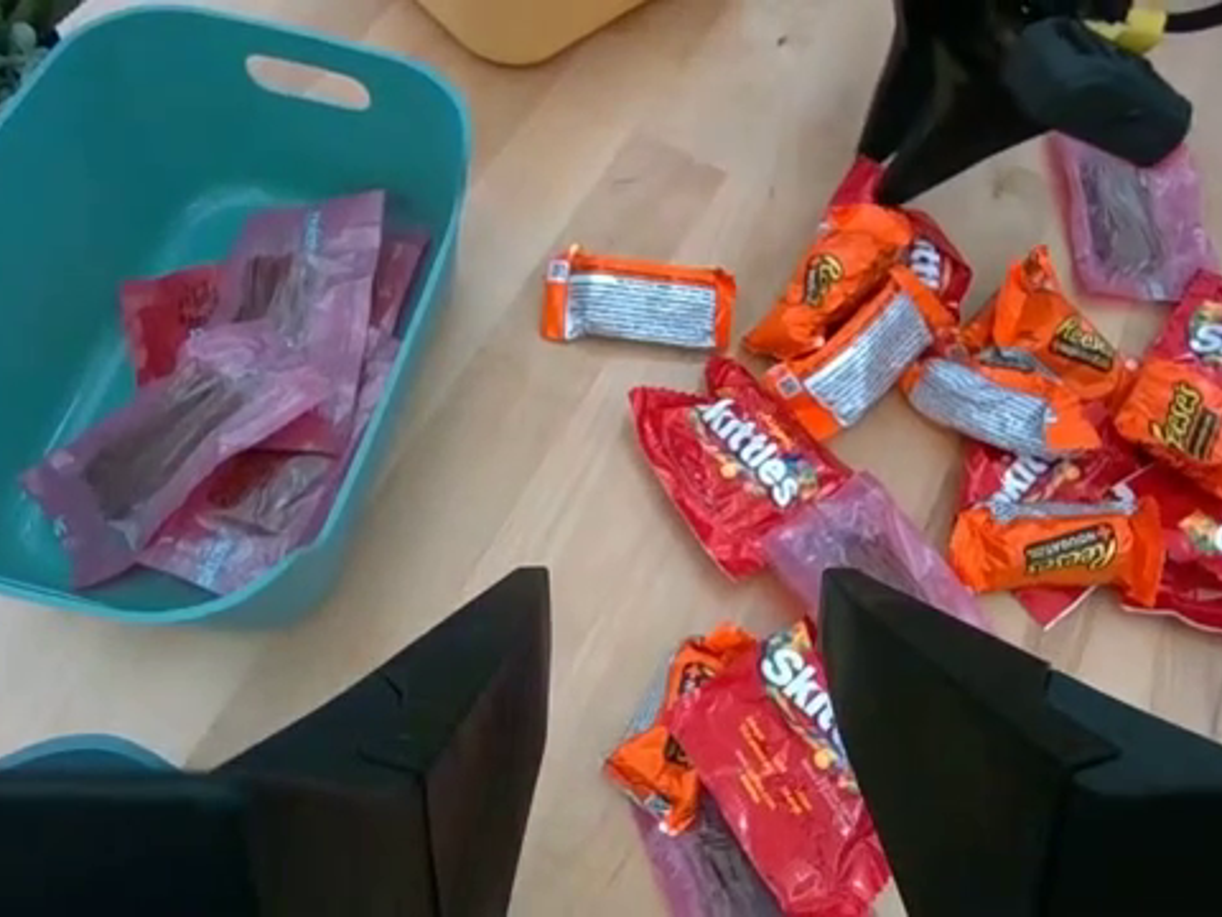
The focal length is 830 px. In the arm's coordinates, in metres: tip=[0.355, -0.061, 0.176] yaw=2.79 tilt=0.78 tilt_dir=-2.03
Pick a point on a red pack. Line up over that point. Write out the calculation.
Red pack: at (742, 462)
Spot straight below the gripper: (598, 747)
Offset right in the picture ≈ 0.052 m
Offset up in the picture ≈ 0.100 m
Picture right, in the arm's axes = (cos(yaw), sin(yaw)) = (cos(2.79), sin(2.79)) = (-0.939, 0.344)
Picture up, in the arm's axes = (-sin(yaw), cos(yaw)) = (-0.344, -0.939)
Move = offset right * picture right + offset up * picture up = 0.052 * (-0.939, 0.344) + 0.100 * (-0.344, -0.939) = (-0.083, -0.076) m
Target = tip + move = (0.355, -0.061) + (-0.083, -0.076) = (0.272, -0.137) m
Distance to move = sqrt((-0.083)^2 + (-0.076)^2) = 0.113 m
Lined up before the move (within 0.02 m)? 0.113 >= 0.02, so no
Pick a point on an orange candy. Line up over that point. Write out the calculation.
Orange candy: at (1187, 421)
Spot straight below the gripper: (598, 747)
Offset right in the picture ≈ 0.227 m
Offset up in the picture ≈ 0.118 m
Picture right, in the arm's axes = (cos(yaw), sin(yaw)) = (cos(2.79), sin(2.79)) = (-0.939, 0.344)
Picture up, in the arm's axes = (-sin(yaw), cos(yaw)) = (-0.344, -0.939)
Move = offset right * picture right + offset up * picture up = 0.227 * (-0.939, 0.344) + 0.118 * (-0.344, -0.939) = (-0.254, -0.033) m
Target = tip + move = (0.355, -0.061) + (-0.254, -0.033) = (0.101, -0.094) m
Distance to move = sqrt((-0.254)^2 + (-0.033)^2) = 0.256 m
Lined up before the move (within 0.02 m)? 0.256 >= 0.02, so no
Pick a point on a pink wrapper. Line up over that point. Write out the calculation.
Pink wrapper: at (113, 482)
Spot straight below the gripper: (598, 747)
Offset right in the picture ≈ -0.171 m
Offset up in the picture ≈ 0.085 m
Picture right, in the arm's axes = (cos(yaw), sin(yaw)) = (cos(2.79), sin(2.79)) = (-0.939, 0.344)
Picture up, in the arm's axes = (-sin(yaw), cos(yaw)) = (-0.344, -0.939)
Move = offset right * picture right + offset up * picture up = -0.171 * (-0.939, 0.344) + 0.085 * (-0.344, -0.939) = (0.131, -0.139) m
Target = tip + move = (0.355, -0.061) + (0.131, -0.139) = (0.486, -0.200) m
Distance to move = sqrt(0.131^2 + (-0.139)^2) = 0.191 m
Lined up before the move (within 0.02 m)? 0.191 >= 0.02, so no
